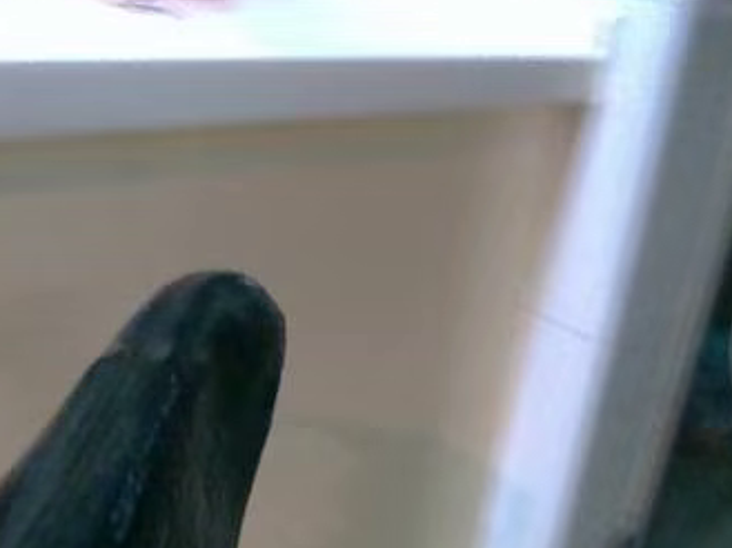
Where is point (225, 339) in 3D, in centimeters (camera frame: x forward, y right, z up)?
(8.6, -1.3, -0.6)

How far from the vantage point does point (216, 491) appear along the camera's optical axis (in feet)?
0.271

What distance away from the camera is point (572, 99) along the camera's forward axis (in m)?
0.695

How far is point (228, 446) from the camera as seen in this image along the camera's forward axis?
0.281 ft

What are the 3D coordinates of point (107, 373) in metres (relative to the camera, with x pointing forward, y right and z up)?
(0.077, -0.021, -0.008)

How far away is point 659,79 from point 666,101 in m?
0.019

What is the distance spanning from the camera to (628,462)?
880mm

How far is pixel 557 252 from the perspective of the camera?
77.2 centimetres

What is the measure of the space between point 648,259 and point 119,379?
2.428ft

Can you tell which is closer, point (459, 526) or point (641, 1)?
point (641, 1)

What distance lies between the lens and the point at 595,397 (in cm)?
80.2

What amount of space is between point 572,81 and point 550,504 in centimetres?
40.5

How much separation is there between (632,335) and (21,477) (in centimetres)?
77.6

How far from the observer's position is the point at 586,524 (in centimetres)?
87.8

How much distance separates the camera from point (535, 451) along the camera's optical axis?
847 millimetres

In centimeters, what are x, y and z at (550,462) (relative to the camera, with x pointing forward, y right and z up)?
(84.3, 17.5, -17.7)

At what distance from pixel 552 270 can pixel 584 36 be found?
20.1 centimetres

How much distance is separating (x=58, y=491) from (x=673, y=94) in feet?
2.311

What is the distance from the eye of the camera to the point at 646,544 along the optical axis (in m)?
1.011
